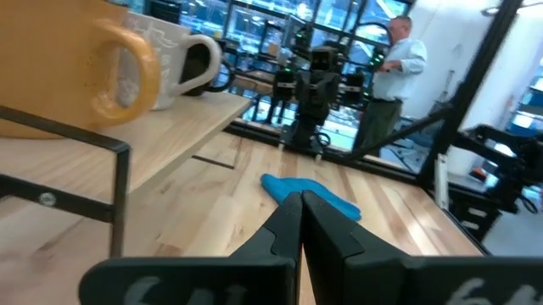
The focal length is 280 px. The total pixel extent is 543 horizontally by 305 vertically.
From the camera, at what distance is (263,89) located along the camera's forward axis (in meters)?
1.86

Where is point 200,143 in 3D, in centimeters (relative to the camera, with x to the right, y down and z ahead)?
(-7.1, -1.1, 26.4)

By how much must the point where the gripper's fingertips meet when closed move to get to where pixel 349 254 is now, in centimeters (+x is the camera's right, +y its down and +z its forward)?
(0.6, 0.2, -5.0)

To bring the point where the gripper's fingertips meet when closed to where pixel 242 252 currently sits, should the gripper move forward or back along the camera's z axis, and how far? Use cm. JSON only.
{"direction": "back", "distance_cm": 4.9}

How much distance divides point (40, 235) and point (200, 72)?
24.8 cm

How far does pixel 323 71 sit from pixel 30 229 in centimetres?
53.7

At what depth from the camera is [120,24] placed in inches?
7.36

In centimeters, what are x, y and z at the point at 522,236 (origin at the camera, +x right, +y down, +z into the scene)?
(240.0, 79.1, 263.4)

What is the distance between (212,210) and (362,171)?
0.50 metres

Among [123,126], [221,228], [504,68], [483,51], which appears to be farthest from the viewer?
[504,68]

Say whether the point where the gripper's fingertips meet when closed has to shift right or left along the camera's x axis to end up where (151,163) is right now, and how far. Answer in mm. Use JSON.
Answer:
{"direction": "left", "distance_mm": 95}

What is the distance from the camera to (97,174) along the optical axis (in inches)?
6.25

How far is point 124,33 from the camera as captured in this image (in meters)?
0.18

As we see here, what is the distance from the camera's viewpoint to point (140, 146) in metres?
0.21

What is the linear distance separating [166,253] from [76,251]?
0.09 meters

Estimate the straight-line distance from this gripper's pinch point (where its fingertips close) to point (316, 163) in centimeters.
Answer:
63.3

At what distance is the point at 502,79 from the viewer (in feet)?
11.06

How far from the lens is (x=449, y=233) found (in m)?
0.56

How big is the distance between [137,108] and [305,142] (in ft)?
1.98

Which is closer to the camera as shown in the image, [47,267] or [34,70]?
[34,70]

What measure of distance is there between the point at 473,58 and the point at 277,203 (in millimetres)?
622

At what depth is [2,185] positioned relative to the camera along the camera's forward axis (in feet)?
0.46

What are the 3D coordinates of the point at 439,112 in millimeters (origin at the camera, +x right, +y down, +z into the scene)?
(434, -113, 715)

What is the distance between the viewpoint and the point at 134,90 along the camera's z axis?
9.06 inches

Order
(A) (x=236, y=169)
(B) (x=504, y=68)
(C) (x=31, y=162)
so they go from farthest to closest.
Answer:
(B) (x=504, y=68), (A) (x=236, y=169), (C) (x=31, y=162)

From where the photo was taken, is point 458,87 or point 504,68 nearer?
point 458,87
